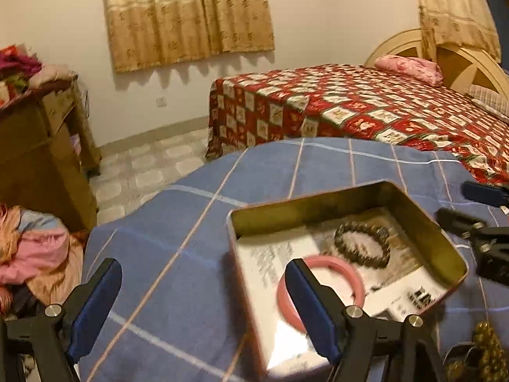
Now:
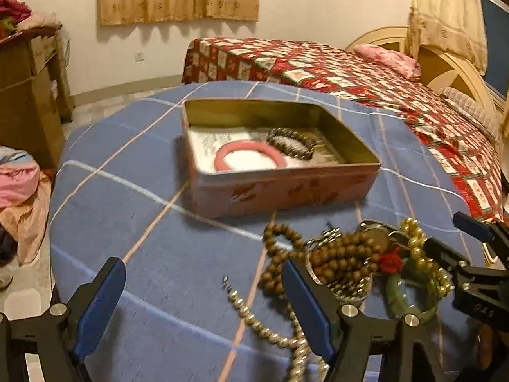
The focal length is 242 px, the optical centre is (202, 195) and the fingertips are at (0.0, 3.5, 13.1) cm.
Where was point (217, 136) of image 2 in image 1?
[275, 250]
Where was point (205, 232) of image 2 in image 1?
out of view
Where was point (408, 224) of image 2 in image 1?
[482, 331]
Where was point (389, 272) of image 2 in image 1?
out of view
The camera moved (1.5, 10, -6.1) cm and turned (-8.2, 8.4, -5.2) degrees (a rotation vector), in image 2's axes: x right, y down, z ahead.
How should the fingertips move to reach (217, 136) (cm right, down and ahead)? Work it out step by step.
Match in image 1: (275, 250)
Lens distortion: small
With the camera's turn undone = (275, 250) rotated by (8.2, -8.4, 5.2) degrees = (233, 218)
Parallax in y = 218 − 136 = 82 px
Pixels from centre = 218 − 195 = 23 px
Depth = (focal length × move down − pixels from centre × move ahead) / parallax = (242 × 10 − 23 × (-6.1)) / 82 = (2420 − (-140.3)) / 82 = 2560.3 / 82 = 31.2 cm
Right of the camera ≈ 2.0 cm
Down from the camera ≈ -7.8 cm
From the fingertips = (right, down, depth) − fingertips = (2.0, -7.8, 31.2) − (0.0, 3.5, 13.1) = (2.0, -11.3, 18.1) cm
Would closing now pinch that exact spot? no
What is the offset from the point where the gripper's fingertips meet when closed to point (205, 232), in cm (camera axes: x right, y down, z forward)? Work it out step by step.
Match in image 1: out of view, so can't triangulate
Estimated depth ≈ 19.5 cm
Right of the camera = (x − centre x) × depth / focal length = (205 − 202) × 19.5 / 242 = 0.2 cm
Down from the camera = (y − centre y) × depth / focal length = (232 − 195) × 19.5 / 242 = 3.0 cm
From the fingertips = (right, down, depth) − fingertips = (0.2, 3.0, 19.5) − (0.0, 3.5, 13.1) = (0.2, -0.5, 6.4) cm
Would closing now pinch that exact spot? no
